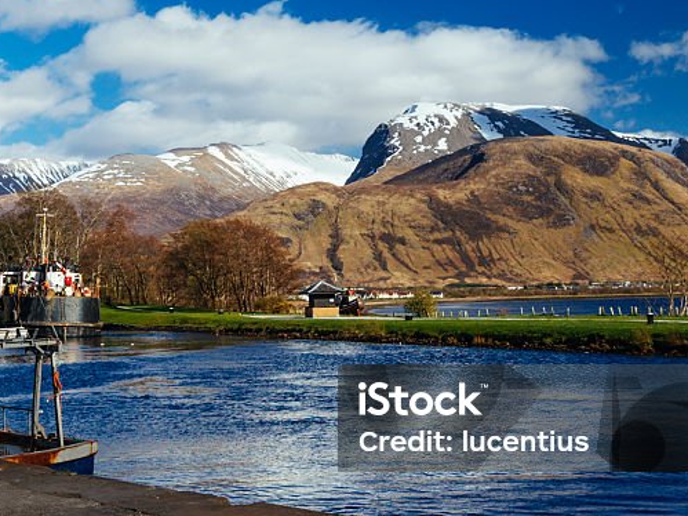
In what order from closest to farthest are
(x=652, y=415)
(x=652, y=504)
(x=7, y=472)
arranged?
1. (x=7, y=472)
2. (x=652, y=504)
3. (x=652, y=415)

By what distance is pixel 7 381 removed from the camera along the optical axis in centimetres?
6283

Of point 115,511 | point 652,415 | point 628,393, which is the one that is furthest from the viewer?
point 628,393

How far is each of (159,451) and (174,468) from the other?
150 inches

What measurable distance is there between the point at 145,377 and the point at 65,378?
5.24 m

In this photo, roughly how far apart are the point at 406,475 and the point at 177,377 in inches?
1464

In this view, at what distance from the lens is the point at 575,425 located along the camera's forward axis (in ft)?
130

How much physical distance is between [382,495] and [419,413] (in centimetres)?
2177

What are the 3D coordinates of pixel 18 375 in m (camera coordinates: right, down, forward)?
(-21.36, 7.80, 66.73)

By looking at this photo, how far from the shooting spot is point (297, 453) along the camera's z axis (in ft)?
112

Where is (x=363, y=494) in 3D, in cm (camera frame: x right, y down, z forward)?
(45, 599, 2676)

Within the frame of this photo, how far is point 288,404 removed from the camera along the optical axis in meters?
49.1

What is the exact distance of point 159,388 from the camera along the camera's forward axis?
57757 mm

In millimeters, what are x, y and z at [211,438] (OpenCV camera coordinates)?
(-4900, 6672, 38386)

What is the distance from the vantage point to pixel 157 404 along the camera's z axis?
49653mm

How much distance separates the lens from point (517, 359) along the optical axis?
74.1 m

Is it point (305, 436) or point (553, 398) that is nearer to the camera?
point (305, 436)

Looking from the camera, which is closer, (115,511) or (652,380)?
(115,511)

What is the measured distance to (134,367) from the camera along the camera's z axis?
73.1 m

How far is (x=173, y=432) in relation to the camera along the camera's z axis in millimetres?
39978

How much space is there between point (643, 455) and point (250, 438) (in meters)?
13.4

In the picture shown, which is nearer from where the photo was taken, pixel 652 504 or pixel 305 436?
pixel 652 504

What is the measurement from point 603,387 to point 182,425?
23.0 meters
